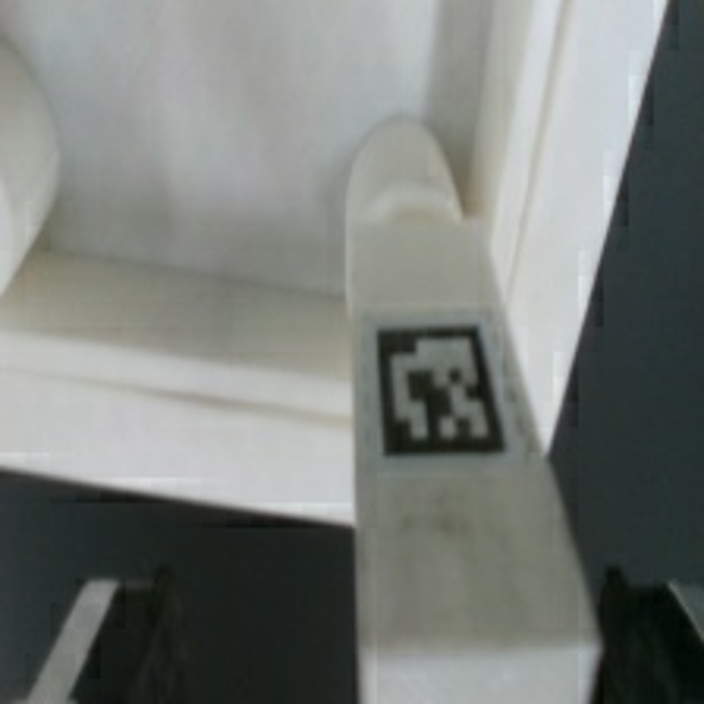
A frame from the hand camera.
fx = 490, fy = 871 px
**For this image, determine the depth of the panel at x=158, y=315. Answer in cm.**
Around 14.3 cm.

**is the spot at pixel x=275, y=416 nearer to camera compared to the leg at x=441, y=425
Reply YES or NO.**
NO.

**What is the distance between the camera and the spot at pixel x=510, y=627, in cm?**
That's 6.6 cm.

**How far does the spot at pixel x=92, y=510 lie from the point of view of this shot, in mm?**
Around 187 mm.

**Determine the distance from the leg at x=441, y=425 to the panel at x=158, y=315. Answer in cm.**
Roughly 9.3 cm.

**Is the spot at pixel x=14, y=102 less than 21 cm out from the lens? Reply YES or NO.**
YES.

